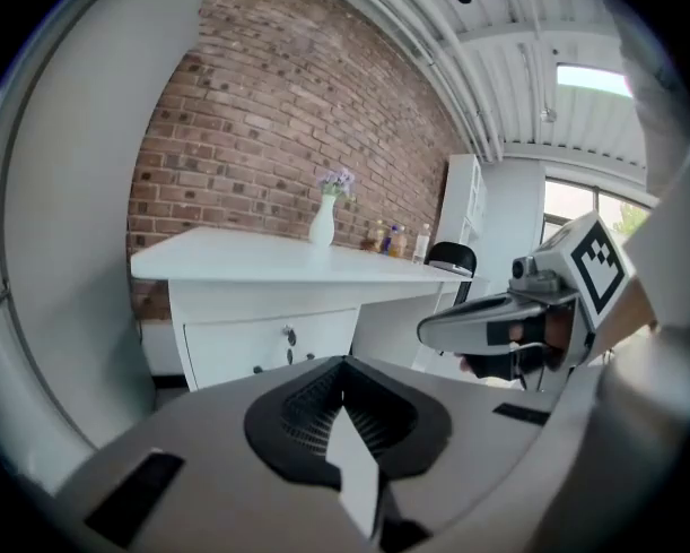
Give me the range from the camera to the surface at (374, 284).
About 38 cm.
